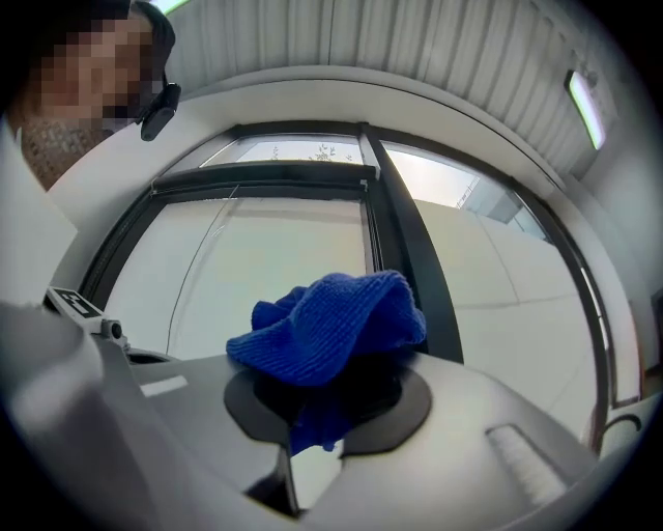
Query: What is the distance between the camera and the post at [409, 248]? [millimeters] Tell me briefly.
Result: About 251 mm from the camera.
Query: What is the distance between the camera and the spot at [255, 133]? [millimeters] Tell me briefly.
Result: About 929 mm from the camera.
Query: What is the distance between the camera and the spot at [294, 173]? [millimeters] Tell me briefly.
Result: About 388 mm from the camera.
